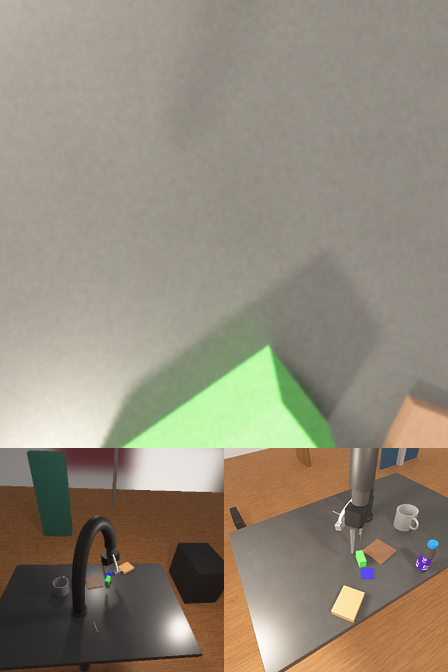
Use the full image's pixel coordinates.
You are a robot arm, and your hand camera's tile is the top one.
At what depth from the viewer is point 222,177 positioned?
0.14 meters

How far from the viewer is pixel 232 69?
0.14 meters

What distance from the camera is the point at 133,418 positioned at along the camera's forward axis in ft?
0.50

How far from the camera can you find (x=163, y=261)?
14.7 cm

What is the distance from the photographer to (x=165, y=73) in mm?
141

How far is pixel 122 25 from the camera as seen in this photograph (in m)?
0.14

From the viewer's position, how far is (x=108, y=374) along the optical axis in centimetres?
15.1

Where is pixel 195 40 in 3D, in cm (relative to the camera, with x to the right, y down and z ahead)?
(-0.6, -4.2, 14.0)

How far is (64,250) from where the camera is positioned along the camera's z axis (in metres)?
0.15

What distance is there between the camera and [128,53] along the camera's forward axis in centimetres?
14.0
